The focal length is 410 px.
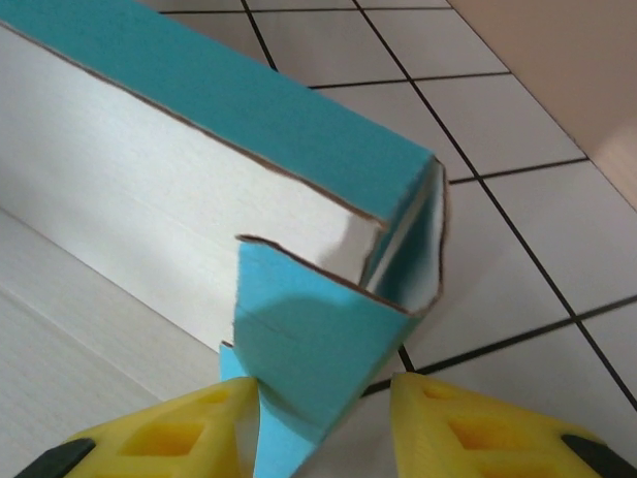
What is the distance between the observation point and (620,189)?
27.4 centimetres

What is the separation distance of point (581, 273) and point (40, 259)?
279mm

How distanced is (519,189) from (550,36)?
0.132 m

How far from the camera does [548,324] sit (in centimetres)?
20.8

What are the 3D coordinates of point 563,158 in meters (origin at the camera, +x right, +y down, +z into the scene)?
(0.172, -0.056, 0.287)

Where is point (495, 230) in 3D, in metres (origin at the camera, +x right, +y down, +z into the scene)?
(0.103, -0.005, 0.237)

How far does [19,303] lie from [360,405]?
0.492 feet

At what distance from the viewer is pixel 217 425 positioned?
6.7 centimetres

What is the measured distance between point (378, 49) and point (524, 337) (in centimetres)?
24.2

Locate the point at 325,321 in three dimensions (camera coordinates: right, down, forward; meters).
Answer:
(0.001, 0.014, 0.067)

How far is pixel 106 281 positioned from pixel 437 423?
0.162 metres

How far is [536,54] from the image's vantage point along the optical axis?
31.6 centimetres

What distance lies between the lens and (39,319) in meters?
0.166

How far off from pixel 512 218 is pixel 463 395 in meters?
0.197

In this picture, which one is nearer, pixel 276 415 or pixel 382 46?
pixel 276 415

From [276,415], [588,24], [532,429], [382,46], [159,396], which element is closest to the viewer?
[532,429]

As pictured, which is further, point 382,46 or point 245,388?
point 382,46

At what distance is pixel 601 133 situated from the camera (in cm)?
28.0

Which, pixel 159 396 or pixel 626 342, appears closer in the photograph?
pixel 159 396

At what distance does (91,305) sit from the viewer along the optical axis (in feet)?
0.568

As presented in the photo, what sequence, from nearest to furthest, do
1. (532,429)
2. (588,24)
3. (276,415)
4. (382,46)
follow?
(532,429)
(276,415)
(588,24)
(382,46)

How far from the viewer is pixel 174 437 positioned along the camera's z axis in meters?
0.070

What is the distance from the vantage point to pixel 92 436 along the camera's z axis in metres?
0.064
